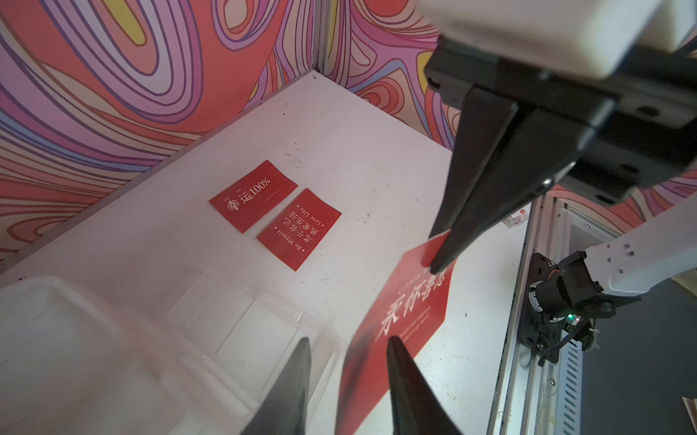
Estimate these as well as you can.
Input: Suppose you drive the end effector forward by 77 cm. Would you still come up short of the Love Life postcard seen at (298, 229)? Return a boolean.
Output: false
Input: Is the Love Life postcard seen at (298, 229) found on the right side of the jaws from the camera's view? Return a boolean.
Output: false
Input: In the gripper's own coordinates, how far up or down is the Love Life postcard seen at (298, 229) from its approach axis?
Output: 15.0 cm down
